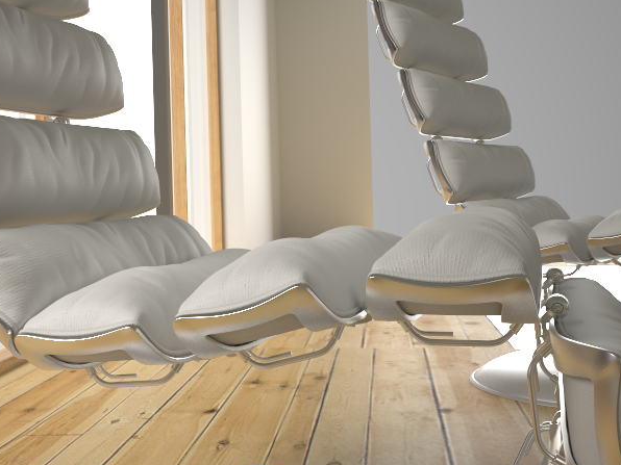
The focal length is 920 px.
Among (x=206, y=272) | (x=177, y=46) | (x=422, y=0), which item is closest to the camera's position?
(x=206, y=272)

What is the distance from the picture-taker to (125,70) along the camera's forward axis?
3.42 meters

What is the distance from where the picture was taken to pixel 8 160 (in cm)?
94

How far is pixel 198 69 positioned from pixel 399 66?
9.89 feet

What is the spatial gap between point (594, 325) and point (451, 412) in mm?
983

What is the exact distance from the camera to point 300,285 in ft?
2.42

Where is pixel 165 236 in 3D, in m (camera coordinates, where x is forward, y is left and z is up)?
(1.17, 0.19, -0.01)

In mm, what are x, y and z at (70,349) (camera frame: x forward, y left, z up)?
(800, 210, -102)

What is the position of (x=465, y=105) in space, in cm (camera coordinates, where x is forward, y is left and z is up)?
(203, -33, 28)

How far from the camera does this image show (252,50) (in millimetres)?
5965

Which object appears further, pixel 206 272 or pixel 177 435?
pixel 177 435

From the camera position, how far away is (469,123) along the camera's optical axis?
210 centimetres

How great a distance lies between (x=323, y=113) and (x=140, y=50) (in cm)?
390

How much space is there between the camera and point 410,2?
7.03ft

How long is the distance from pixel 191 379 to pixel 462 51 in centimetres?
99

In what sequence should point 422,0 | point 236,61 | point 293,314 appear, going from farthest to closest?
1. point 236,61
2. point 422,0
3. point 293,314

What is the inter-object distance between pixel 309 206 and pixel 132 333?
6730 mm

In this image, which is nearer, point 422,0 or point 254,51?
point 422,0

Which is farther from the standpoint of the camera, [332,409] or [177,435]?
[332,409]

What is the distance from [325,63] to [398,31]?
560cm

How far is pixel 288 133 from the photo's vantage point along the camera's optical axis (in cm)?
749

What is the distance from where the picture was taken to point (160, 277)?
0.90m

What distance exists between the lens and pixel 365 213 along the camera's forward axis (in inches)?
294
